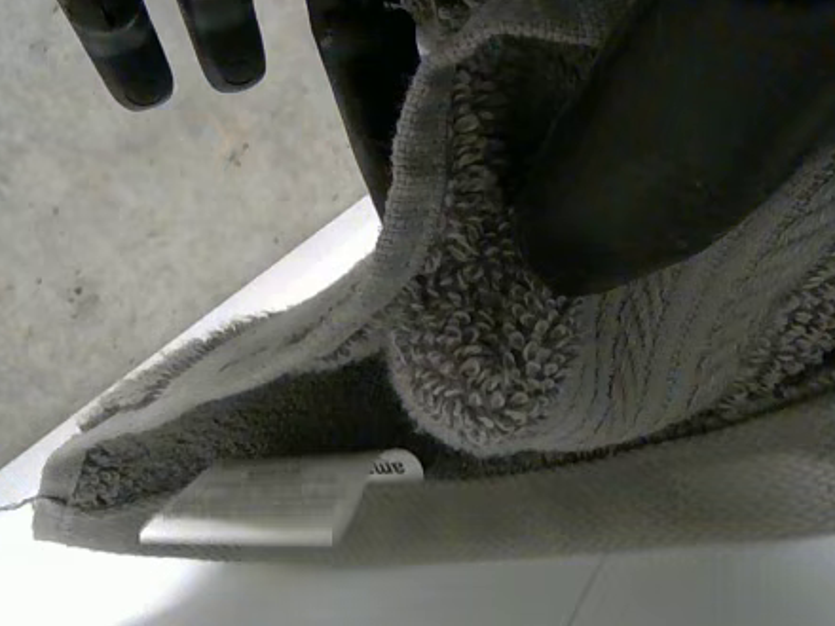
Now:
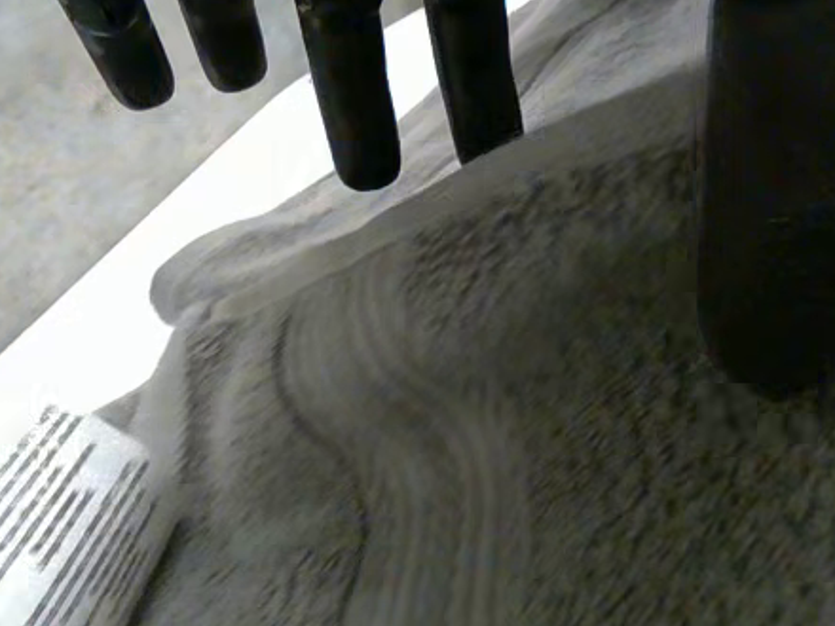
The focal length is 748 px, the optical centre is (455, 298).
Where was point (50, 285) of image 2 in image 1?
[153, 335]
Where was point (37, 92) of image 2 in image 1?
[175, 138]
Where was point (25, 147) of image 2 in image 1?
[154, 192]
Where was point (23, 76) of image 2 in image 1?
[164, 122]
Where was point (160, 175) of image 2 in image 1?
[284, 231]
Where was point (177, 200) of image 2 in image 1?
[295, 259]
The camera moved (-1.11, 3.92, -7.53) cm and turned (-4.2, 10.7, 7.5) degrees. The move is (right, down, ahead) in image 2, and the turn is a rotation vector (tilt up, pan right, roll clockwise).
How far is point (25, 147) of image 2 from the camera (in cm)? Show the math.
In image 1: (154, 192)
Lens distortion: small
With the camera's turn undone = (154, 192) rotated by (4.2, -10.7, -7.5) degrees = (-45, 176)
Disparity in x = -45 - 25 = -70 px
Pixels from centre = -45 - 455 = -500 px
Depth = (focal length × move right - pixels from centre × move ahead) / disparity = (748 × (-1.11) - (-500) × (-7.53)) / (-70) = (-830.28 - 3765) / (-70) = -4595.28 / (-70) = 65.6 cm
